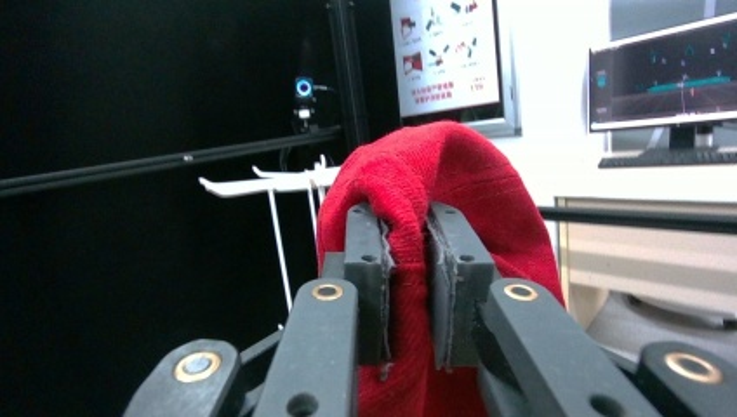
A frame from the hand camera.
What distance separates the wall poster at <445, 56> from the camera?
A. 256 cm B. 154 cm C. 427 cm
B.
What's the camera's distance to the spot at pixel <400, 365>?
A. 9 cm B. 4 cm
A.
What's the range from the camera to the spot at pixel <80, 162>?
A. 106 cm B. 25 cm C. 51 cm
A.
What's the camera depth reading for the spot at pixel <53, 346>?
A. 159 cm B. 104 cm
B.
